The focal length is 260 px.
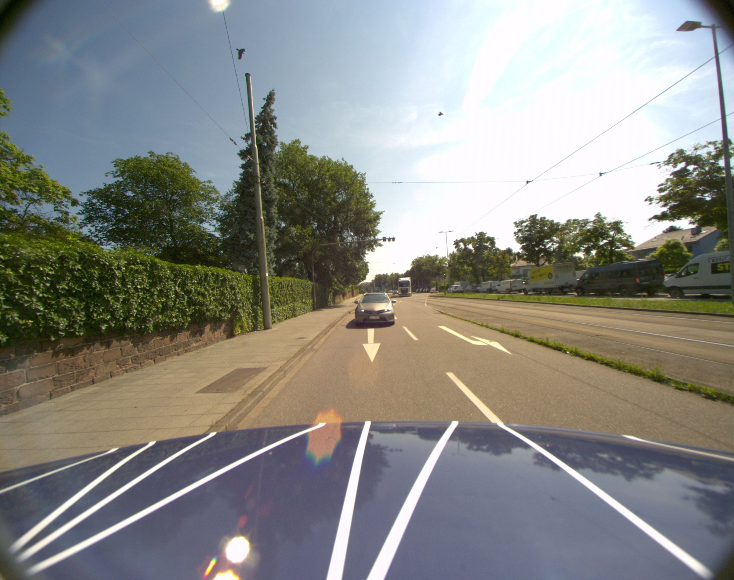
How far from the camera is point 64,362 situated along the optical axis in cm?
411

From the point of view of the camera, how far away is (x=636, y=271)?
60.0ft

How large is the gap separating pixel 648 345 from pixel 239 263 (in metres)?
16.9

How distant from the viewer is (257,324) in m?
10.7

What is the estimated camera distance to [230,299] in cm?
842

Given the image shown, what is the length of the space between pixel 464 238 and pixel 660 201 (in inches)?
1434

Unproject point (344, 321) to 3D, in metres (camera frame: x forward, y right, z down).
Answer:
(14.47, -1.35, 1.62)

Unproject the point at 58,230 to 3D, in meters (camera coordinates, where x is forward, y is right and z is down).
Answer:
(17.07, -20.54, -4.16)

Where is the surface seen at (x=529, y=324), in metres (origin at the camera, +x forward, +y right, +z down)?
(10.39, 6.47, 1.26)

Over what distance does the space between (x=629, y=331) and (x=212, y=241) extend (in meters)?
23.0

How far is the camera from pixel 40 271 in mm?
3582

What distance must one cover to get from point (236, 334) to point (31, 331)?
554 centimetres

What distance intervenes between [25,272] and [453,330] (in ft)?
34.1

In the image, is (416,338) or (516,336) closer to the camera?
(516,336)

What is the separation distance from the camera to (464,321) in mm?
12259

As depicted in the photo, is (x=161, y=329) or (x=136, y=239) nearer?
(x=161, y=329)

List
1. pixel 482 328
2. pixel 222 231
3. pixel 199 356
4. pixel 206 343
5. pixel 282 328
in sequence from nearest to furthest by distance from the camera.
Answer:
pixel 199 356 → pixel 206 343 → pixel 482 328 → pixel 282 328 → pixel 222 231

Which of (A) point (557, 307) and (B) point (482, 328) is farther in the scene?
(A) point (557, 307)

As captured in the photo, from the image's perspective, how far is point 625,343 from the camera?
21.8 ft

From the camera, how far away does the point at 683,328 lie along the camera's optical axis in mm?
7740

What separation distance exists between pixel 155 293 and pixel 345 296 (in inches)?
1717

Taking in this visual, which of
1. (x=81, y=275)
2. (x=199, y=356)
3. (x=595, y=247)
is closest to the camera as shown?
(x=81, y=275)

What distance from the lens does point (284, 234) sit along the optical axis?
2626 cm
